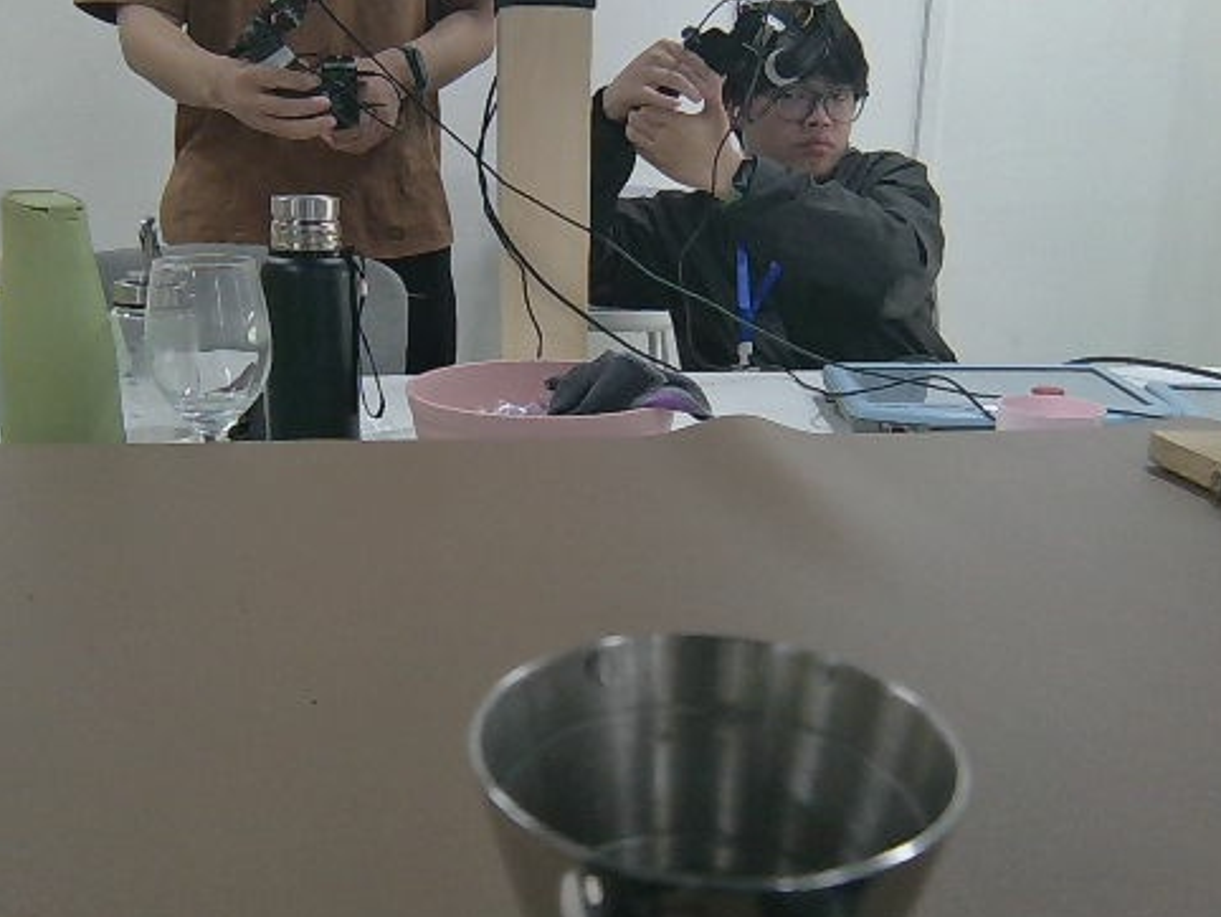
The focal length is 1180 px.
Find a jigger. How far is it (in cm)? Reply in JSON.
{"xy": [725, 811], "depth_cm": 13.4}
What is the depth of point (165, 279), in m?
0.717
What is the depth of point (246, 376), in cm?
73.0
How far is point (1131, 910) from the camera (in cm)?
27.4
